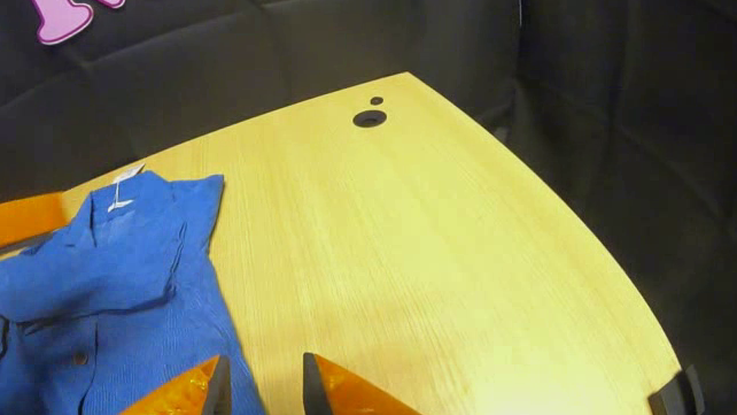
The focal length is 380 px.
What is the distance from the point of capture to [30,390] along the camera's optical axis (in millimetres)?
230

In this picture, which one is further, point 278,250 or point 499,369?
point 278,250

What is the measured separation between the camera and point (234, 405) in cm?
24.3

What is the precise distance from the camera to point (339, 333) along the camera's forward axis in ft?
1.00

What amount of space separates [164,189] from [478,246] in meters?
0.47

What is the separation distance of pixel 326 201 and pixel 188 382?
14.06 inches

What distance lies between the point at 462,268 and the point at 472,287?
2.7 centimetres

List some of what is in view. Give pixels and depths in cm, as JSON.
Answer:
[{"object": "wooden table", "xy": [439, 254], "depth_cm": 36.2}, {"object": "blue garment", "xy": [117, 300], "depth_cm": 34.0}]

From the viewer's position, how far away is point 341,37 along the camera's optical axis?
62.8 centimetres

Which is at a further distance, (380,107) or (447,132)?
(380,107)

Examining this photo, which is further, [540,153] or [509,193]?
[540,153]

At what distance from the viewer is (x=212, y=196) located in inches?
18.81

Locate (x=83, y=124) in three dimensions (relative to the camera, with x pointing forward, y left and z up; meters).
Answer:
(0.539, 0.537, 0.195)

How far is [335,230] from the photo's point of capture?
41.3 cm

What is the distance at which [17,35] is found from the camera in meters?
0.35

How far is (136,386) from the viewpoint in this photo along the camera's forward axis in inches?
10.08

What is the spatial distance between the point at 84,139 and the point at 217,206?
39.7 cm

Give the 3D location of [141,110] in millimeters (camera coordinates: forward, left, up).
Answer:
(578, 416, 217)
